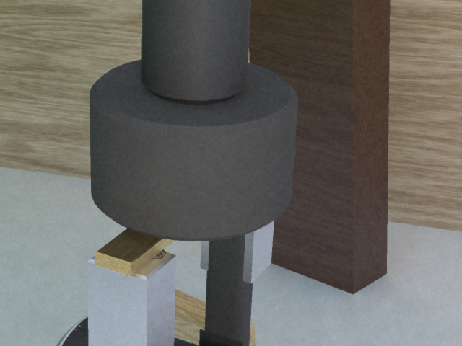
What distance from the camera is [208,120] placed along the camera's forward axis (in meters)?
0.392

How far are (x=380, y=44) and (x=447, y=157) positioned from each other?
1.713ft

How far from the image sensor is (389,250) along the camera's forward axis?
2808 mm

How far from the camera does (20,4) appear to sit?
3.213 metres

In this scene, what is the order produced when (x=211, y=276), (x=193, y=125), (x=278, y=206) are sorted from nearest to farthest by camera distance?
(x=193, y=125), (x=278, y=206), (x=211, y=276)

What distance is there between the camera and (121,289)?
40.1cm

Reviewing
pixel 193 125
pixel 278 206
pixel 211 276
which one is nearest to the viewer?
pixel 193 125

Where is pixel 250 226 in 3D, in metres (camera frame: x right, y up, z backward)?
(0.007, -0.020, -0.409)

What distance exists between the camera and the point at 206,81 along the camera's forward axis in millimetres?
398

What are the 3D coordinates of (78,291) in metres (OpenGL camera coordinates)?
(-0.379, -0.295, -2.676)

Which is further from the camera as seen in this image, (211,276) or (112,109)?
(211,276)

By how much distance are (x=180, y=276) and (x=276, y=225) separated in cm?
27.7

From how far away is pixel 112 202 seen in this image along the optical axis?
41.0cm

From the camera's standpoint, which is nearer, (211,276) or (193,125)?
(193,125)

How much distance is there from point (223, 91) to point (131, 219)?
5.9cm

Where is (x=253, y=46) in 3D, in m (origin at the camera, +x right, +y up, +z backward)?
(0.054, 0.302, -2.569)

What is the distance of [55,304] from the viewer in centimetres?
262.1

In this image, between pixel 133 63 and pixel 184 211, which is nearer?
pixel 184 211

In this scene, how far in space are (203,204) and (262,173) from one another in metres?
0.025

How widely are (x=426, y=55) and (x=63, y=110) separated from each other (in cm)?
115.5

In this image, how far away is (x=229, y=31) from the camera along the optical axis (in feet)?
1.291

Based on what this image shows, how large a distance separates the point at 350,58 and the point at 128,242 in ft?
6.600

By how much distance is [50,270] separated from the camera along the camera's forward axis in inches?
109.76
